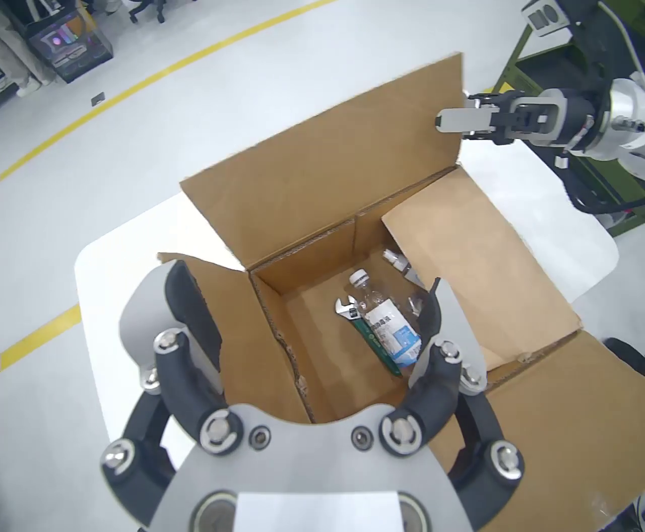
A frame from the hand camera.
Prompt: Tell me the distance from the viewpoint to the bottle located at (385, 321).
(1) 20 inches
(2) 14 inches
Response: (2) 14 inches

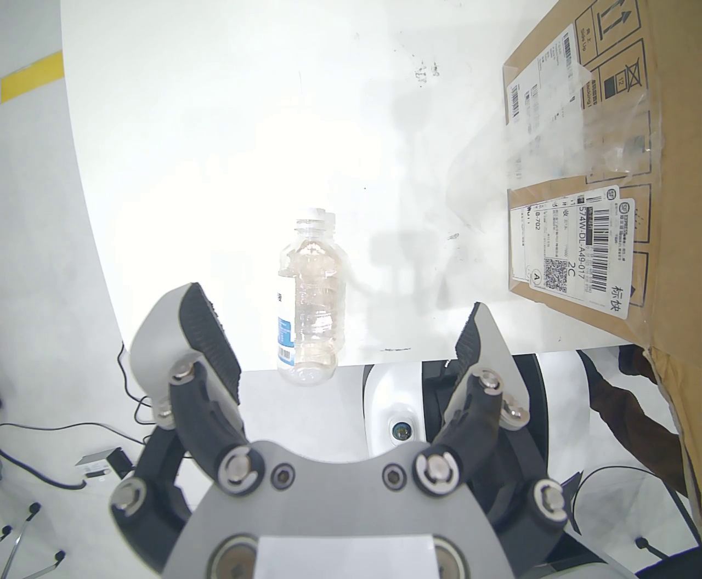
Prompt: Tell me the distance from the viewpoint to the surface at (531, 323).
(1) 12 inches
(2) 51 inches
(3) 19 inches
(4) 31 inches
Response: (1) 12 inches

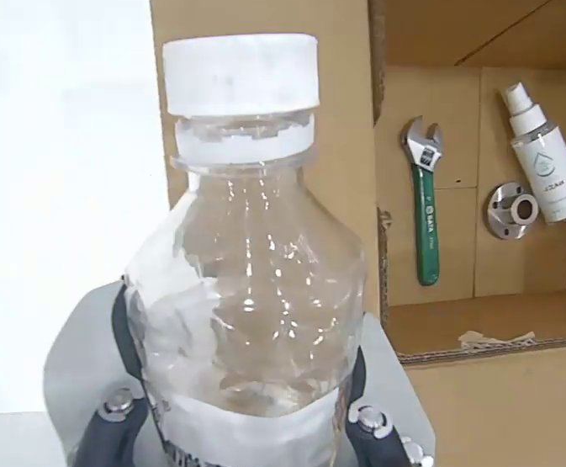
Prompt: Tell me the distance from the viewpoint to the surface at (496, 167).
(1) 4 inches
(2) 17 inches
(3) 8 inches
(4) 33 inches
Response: (2) 17 inches

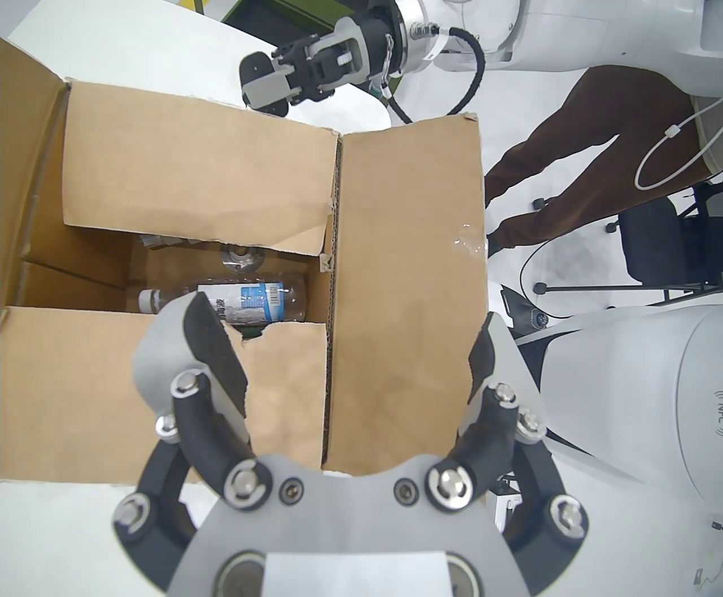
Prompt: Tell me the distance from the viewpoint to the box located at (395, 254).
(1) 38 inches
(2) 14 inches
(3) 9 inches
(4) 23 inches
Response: (3) 9 inches

